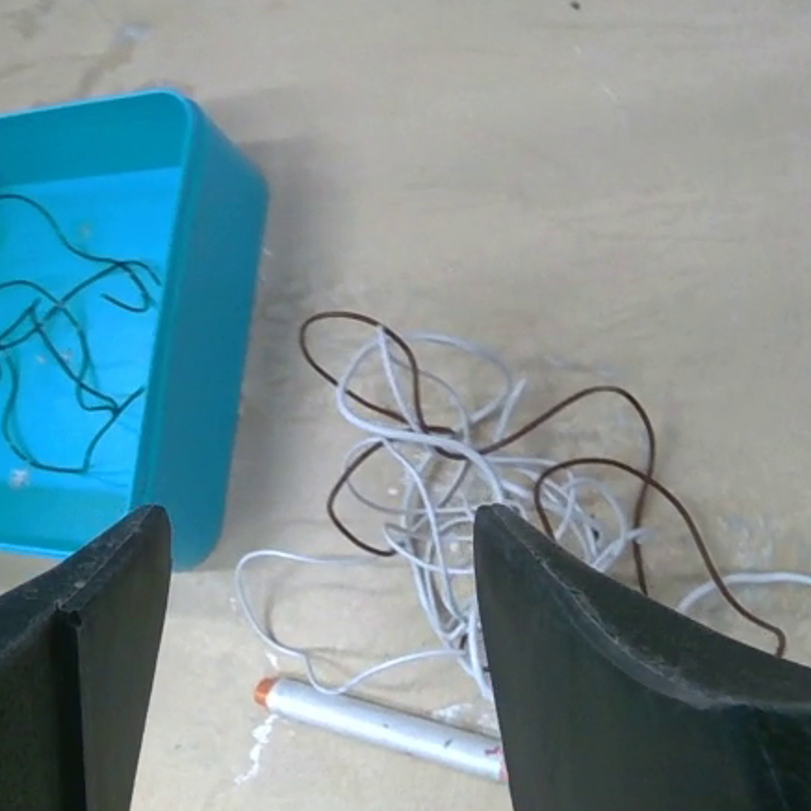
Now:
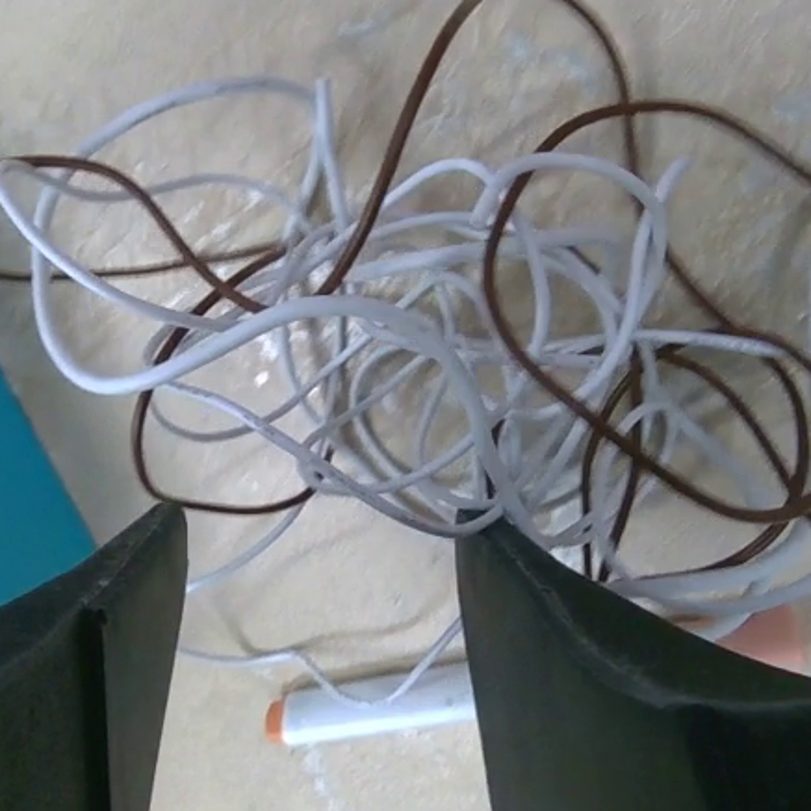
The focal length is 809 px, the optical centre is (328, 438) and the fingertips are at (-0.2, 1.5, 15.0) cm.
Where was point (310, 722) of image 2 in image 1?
[292, 699]
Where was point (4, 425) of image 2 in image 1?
[224, 426]
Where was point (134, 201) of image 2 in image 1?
[408, 370]
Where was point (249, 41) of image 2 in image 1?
[497, 333]
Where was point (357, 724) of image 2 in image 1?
[318, 714]
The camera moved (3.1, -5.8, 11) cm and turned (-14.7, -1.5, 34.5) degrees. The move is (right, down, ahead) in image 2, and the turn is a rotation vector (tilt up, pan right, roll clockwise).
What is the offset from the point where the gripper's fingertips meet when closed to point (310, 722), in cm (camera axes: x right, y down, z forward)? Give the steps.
Same point in image 1: (292, 699)
Lens distortion: small
With the camera's turn undone = (292, 699) rotated by (14.7, 1.5, -34.5) degrees = (401, 465)
Shift in y = 465 - 722 = -257 px
Pixels from centre = 465 - 438 = 27 px
Depth = (focal length * move down - pixels from centre * move ahead) / shift = (809 * (-5.8) - 27 * 11) / (-257) = (-4692.2 - 297) / (-257) = -4989.2 / (-257) = 19.4 cm
Right of the camera = (x - centre x) * depth / focal length = (310 - 328) * 19.4 / 809 = -0.4 cm
Down from the camera = (y - centre y) * depth / focal length = (722 - 438) * 19.4 / 809 = 6.8 cm
From the fingertips = (right, down, depth) - fingertips = (-0.4, 6.8, 19.4) - (-0.2, 1.5, 15.0) = (-0.2, 5.3, 4.4) cm
Between the fingers? no
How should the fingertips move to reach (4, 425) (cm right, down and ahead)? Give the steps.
Same point in image 1: (224, 426)
Lens distortion: small
With the camera's turn undone = (224, 426) rotated by (14.7, 1.5, -34.5) degrees = (192, 284)
Shift in x = 192 - 4 = 188 px
Pixels from centre = 192 - 328 = -136 px
Depth = (focal length * move right - pixels from centre * move ahead) / shift = (809 * 3.1 - (-136) * 11) / 188 = (2507.9 - (-1496)) / 188 = 4003.9 / 188 = 21.3 cm
Right of the camera = (x - centre x) * depth / focal length = (4 - 328) * 21.3 / 809 = -8.5 cm
Down from the camera = (y - centre y) * depth / focal length = (425 - 438) * 21.3 / 809 = -0.3 cm
From the fingertips = (right, down, depth) - fingertips = (-8.5, -0.3, 21.3) - (-0.2, 1.5, 15.0) = (-8.3, -1.8, 6.3) cm
Between the fingers? no
